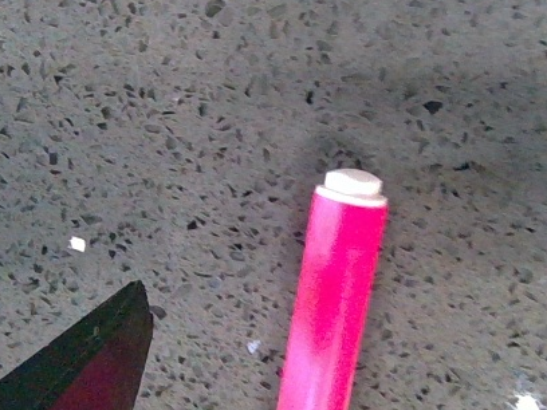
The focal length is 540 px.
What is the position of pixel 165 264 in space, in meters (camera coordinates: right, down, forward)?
(-0.025, 0.014, 0.128)

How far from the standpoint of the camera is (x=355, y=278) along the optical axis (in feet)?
0.36

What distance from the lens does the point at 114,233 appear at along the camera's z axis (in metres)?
0.13

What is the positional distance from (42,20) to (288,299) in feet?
0.28

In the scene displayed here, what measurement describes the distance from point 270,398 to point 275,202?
4.8 centimetres

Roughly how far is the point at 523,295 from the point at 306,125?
0.06 metres

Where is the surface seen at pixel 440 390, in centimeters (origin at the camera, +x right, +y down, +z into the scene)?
(4.0, 4.4, 12.6)

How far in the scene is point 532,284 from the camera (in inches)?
4.68

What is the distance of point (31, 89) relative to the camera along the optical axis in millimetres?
123

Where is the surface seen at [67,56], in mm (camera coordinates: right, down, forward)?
(-46, -33, 121)

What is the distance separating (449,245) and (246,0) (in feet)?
0.23

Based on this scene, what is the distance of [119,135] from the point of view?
123 millimetres

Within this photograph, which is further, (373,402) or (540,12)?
(373,402)

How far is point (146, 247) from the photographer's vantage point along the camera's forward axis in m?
0.13

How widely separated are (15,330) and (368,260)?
87 millimetres

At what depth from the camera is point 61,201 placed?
0.13 meters

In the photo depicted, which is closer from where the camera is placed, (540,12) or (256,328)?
(540,12)

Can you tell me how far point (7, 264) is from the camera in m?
0.13

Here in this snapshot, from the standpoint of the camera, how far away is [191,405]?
0.438ft

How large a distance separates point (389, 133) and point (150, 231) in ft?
0.19
